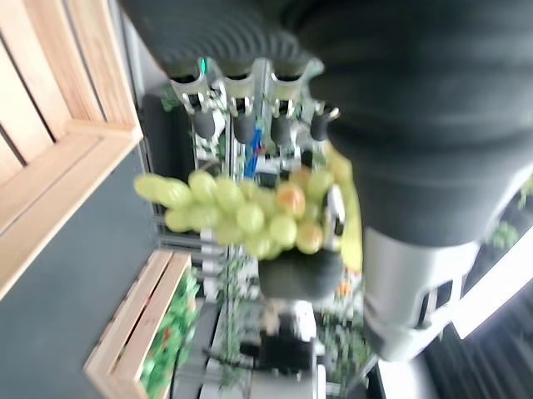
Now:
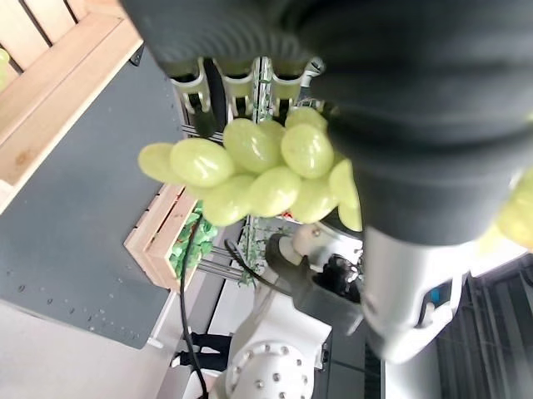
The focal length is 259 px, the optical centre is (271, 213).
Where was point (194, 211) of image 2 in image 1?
[168, 311]
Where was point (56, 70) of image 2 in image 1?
[29, 189]
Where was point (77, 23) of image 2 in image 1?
[55, 143]
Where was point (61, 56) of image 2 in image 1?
[35, 175]
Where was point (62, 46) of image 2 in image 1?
[37, 165]
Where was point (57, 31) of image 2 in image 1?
[32, 150]
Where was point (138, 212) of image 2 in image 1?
[102, 323]
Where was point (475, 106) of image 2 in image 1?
on the gripper
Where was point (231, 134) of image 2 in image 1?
moved
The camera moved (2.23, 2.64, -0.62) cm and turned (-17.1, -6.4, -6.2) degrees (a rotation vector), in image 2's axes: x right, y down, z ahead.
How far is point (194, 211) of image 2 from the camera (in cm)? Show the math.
Match in image 1: (168, 311)
Lens distortion: small
Without the rotation = (168, 311) rotated by (17.1, 6.4, 6.2) degrees = (200, 219)
Parallax in y = 219 - 211 = 8 px, too small to triangulate
Depth ≈ 82.9 cm
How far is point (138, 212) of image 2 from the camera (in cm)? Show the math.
Match in image 1: (102, 323)
Lens distortion: small
Without the rotation = (102, 323) rotated by (17.1, 6.4, 6.2) degrees = (144, 221)
Parallax in y = 221 - 212 = 9 px, too small to triangulate
Depth ≈ 70.8 cm
